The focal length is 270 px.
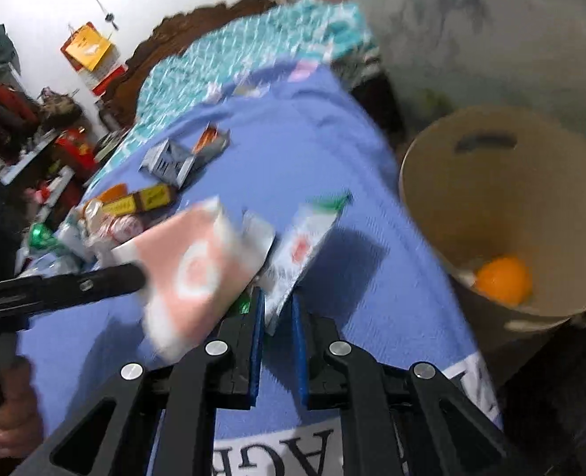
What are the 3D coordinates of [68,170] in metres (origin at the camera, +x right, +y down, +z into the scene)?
(-1.786, -0.536, 1.593)

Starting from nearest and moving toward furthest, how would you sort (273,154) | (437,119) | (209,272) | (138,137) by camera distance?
1. (209,272)
2. (273,154)
3. (437,119)
4. (138,137)

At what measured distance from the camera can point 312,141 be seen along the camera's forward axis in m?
0.241

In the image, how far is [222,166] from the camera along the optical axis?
29.4 centimetres

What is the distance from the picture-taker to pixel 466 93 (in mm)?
256

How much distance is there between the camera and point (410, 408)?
5.9 centimetres

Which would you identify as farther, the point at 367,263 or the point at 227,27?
the point at 227,27

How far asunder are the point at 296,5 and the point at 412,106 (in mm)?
1248

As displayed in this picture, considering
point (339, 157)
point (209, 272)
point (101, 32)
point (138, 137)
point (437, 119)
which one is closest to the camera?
point (209, 272)

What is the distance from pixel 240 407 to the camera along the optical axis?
0.063 m

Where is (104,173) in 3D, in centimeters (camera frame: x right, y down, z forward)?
(-64.5, -22.2, 75.9)

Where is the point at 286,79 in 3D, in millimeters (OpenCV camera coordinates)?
(-7, -266, 402)

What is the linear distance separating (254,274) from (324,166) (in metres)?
0.109

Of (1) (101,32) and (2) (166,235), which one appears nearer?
(2) (166,235)

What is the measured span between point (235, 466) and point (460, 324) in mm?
123

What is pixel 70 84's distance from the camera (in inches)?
58.42

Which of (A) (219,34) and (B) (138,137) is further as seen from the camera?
(A) (219,34)

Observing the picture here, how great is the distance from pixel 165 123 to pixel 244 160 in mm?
780

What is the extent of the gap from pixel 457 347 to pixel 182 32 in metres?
2.447

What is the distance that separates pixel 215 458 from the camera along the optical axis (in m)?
0.100

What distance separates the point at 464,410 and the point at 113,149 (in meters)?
2.240

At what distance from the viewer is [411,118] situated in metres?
0.442

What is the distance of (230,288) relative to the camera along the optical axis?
134mm
